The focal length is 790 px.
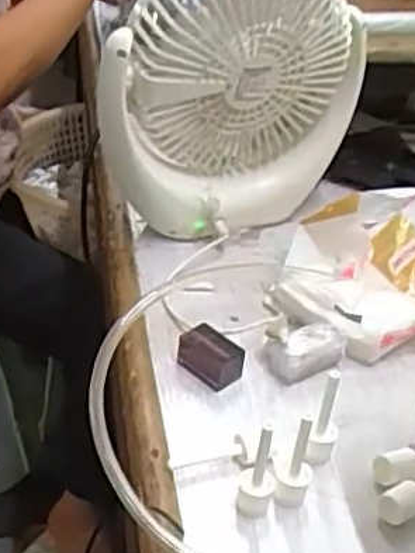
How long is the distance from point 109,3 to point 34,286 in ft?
1.146

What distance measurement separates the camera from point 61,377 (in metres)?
0.990

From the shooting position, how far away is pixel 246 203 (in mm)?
647

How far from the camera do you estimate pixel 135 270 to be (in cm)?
58.9

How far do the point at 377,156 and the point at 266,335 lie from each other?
29.7cm

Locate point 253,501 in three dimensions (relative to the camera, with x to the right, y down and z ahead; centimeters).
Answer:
(2.5, 12.1, 41.7)

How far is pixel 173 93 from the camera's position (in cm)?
56.0

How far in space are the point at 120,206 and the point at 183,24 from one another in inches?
6.57

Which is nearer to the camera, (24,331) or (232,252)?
(232,252)

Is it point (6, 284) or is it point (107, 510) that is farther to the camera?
point (107, 510)

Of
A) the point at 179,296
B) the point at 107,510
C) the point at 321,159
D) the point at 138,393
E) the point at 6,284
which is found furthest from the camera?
the point at 107,510

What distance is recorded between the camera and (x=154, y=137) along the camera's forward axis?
1.955 feet

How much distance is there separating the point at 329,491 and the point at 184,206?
0.890ft

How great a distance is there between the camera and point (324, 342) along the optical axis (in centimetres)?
51.4

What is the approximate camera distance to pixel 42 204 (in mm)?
987

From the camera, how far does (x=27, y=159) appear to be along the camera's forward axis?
1137 millimetres

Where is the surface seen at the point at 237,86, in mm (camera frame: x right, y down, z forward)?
(20, -133, 572)

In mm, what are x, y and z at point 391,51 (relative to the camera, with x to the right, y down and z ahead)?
(149, -182, 673)

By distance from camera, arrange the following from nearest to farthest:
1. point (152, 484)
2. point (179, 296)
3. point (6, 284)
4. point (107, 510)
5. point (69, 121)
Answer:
point (152, 484) → point (179, 296) → point (6, 284) → point (107, 510) → point (69, 121)

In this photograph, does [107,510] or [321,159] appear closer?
[321,159]

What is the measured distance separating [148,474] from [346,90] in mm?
338

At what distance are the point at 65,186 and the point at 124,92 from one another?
0.621m

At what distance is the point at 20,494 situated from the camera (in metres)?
1.179
